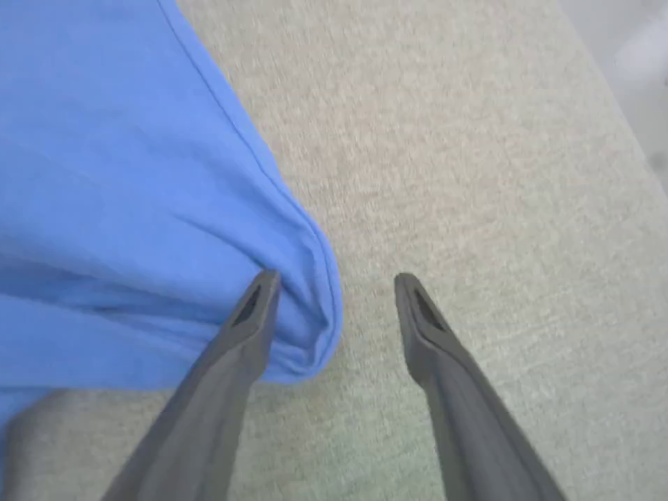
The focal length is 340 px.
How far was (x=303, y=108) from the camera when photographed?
16.3cm

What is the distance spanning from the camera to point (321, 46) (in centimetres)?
17.5

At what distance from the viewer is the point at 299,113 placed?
16.3cm

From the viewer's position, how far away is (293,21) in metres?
0.18

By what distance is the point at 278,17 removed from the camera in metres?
0.18

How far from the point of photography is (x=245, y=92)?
0.16 m

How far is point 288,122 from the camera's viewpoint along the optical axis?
161 mm

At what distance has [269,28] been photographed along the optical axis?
0.576 ft
